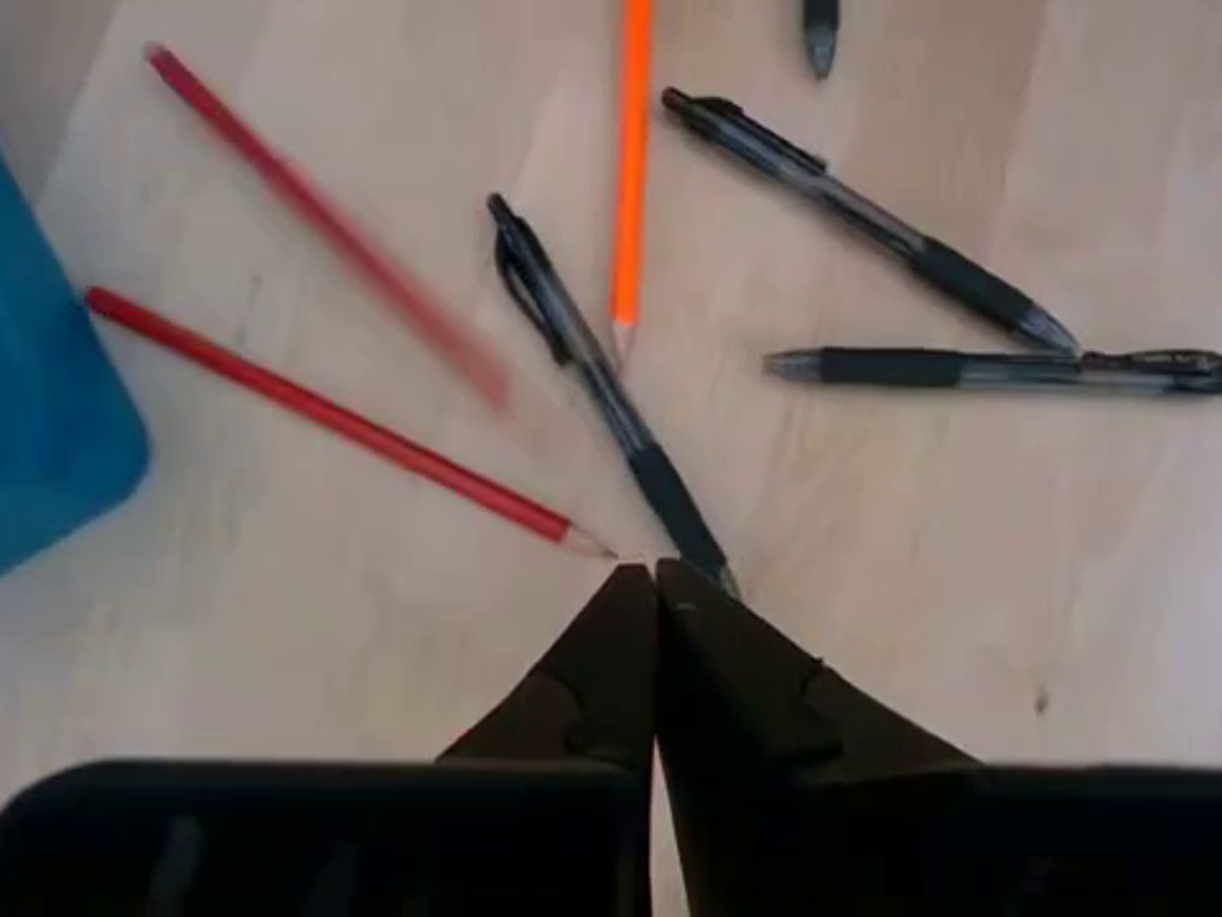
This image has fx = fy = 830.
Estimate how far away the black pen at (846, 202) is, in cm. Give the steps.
True span ≈ 14.0 cm
Edge pixels: (669, 89), (1076, 350)
Span in the image = √((1076 - 669)² + (350 - 89)²) = 483 px
Distance from the camera = focal length × true span / span in the image = 830 × 14.0 / 483 = 24.1 cm
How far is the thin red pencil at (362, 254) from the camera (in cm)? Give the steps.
True span ≈ 15.8 cm
Edge pixels: (148, 47), (511, 397)
Span in the image = √((511 - 148)² + (397 - 47)²) = 504 px
Distance from the camera = focal length × true span / span in the image = 830 × 15.8 / 504 = 26.0 cm
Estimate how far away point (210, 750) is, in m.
0.23
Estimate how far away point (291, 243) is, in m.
0.25
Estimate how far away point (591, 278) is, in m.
0.24
